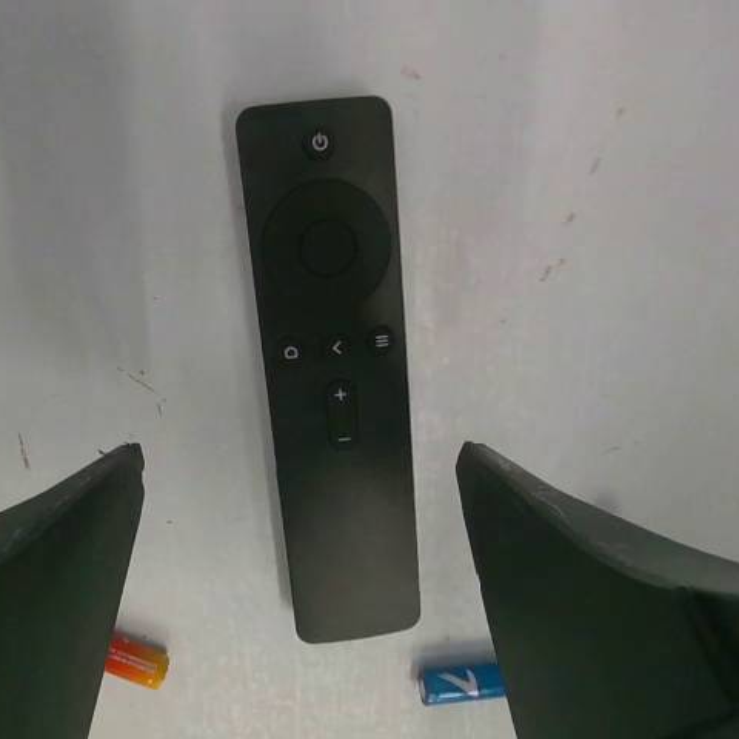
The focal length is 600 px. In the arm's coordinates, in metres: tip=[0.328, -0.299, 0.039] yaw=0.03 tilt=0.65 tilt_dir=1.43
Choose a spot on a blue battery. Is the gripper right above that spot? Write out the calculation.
Blue battery: pixel (478, 681)
Where the gripper would land: (294, 428)
Gap right in the picture ~ 0.059 m
Gap up in the picture ~ -0.093 m
Picture right, in the arm's axes = (cos(yaw), sin(yaw)) = (cos(0.03), sin(0.03)) = (1.000, 0.030)
Picture up, in the arm's axes = (-sin(yaw), cos(yaw)) = (-0.030, 1.000)
Move = gap right * picture right + gap up * picture up = 0.059 * (1.000, 0.030) + (-0.093) * (-0.030, 1.000) = (0.062, -0.091) m
Target = tip + move = (0.328, -0.299) + (0.062, -0.091) = (0.390, -0.390) m
Distance to move = sqrt(0.062**2 + (-0.091)**2) = 0.110 m
Lined up (within 0.02 m)? 0.110 >= 0.02, so no
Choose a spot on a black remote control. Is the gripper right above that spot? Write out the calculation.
Black remote control: pixel (317, 160)
Where the gripper would land: (294, 428)
Gap right in the picture ~ 0.006 m
Gap up in the picture ~ 0.069 m
Picture right, in the arm's axes = (cos(yaw), sin(yaw)) = (cos(0.03), sin(0.03)) = (1.000, 0.030)
Picture up, in the arm's axes = (-sin(yaw), cos(yaw)) = (-0.030, 1.000)
Move = gap right * picture right + gap up * picture up = 0.006 * (1.000, 0.030) + 0.069 * (-0.030, 1.000) = (0.004, 0.069) m
Target = tip + move = (0.328, -0.299) + (0.004, 0.069) = (0.332, -0.230) m
Distance to move = sqrt(0.004**2 + 0.069**2) = 0.069 m
Lined up (within 0.02 m)? 0.069 >= 0.02, so no
